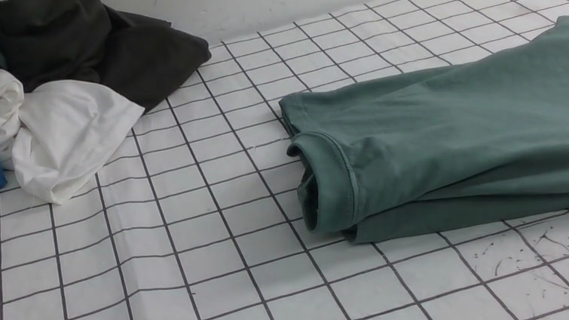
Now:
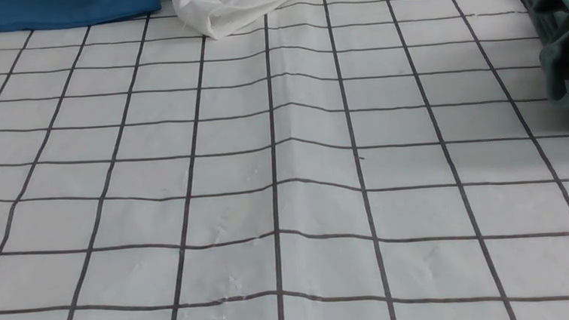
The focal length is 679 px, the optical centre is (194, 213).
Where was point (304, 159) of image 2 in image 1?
[152, 306]
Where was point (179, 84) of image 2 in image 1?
[40, 254]
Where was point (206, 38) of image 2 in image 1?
[51, 204]
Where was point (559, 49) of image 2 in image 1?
[306, 191]
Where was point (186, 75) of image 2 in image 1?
[43, 244]
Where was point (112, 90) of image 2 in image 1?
out of view
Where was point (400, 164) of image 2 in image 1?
[221, 293]
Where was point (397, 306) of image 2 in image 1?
out of view
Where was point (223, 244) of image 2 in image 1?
out of view
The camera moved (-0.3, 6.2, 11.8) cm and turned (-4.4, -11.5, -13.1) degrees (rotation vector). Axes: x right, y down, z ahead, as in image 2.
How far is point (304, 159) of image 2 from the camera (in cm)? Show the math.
In image 1: (152, 306)
Lens distortion: small
With the camera's turn undone = (152, 306) rotated by (4.4, 11.5, 13.1) degrees = (274, 258)
Disparity in y = 258 - 159 = 99 px
Pixels from centre = 258 - 213 = 45 px
Depth = (focal length * move down - pixels from centre * move ahead) / disparity = (679 * 6.2 - 45 * 11.8) / 99 = (4209.8 - 531) / 99 = 3678.8 / 99 = 37.2 cm
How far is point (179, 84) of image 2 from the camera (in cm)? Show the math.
In image 1: (40, 254)
Lens distortion: small
With the camera's turn undone = (40, 254) rotated by (4.4, 11.5, 13.1) degrees = (179, 182)
Disparity in y = 182 - 84 = 98 px
Pixels from centre = 182 - 213 = -31 px
Depth = (focal length * move down - pixels from centre * move ahead) / disparity = (679 * 6.2 - (-31) * 11.8) / 98 = (4209.8 - (-365.8)) / 98 = 4575.6 / 98 = 46.7 cm
